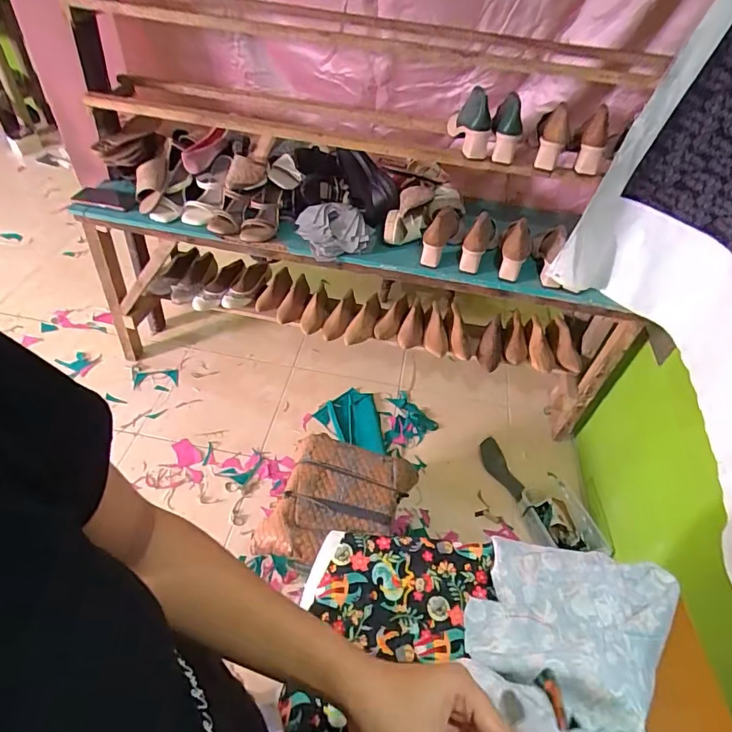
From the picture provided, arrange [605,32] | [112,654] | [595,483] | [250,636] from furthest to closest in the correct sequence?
[595,483] > [605,32] > [112,654] > [250,636]

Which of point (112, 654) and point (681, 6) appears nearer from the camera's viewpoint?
point (112, 654)

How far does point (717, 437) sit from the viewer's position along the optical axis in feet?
3.04

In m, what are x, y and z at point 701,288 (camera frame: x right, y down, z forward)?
(0.765, -0.178, 1.091)

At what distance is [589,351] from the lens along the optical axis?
5.127ft

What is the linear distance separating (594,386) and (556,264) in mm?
495

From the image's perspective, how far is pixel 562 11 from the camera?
1.23 meters

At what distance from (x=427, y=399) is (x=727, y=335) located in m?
0.90

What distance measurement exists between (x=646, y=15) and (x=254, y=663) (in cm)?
159.2

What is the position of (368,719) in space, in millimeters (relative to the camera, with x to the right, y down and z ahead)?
(2, 226, 306)

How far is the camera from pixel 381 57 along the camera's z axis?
48.50 inches

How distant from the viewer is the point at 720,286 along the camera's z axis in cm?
105.9

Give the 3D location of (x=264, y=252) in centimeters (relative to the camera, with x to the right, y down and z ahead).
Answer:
(-27.2, -30.6, 128.3)

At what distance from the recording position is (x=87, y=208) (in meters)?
1.31

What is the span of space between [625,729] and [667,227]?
3.410ft

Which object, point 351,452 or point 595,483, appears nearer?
point 351,452

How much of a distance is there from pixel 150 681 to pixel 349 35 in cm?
133.5

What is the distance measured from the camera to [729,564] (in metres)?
0.77

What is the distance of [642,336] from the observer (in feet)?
4.26

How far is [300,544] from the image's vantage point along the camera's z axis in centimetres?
106.0

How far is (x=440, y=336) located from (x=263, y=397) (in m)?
0.65

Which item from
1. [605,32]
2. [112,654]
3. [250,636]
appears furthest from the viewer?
[605,32]
